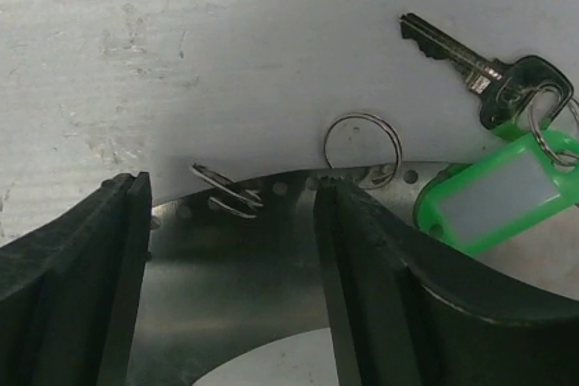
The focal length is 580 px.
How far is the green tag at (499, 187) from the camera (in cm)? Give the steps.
True size ~ 2.2 cm
Edges: (485, 159), (522, 231)
Size in pixels = sqrt((522 - 485)**2 + (231 - 159)**2) = 81 px
Distance = focal length * true size / size in pixels = 580 * 2.2 / 81 = 15.8 cm
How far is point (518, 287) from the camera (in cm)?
7.8
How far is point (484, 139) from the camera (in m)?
0.166
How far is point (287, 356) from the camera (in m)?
0.179
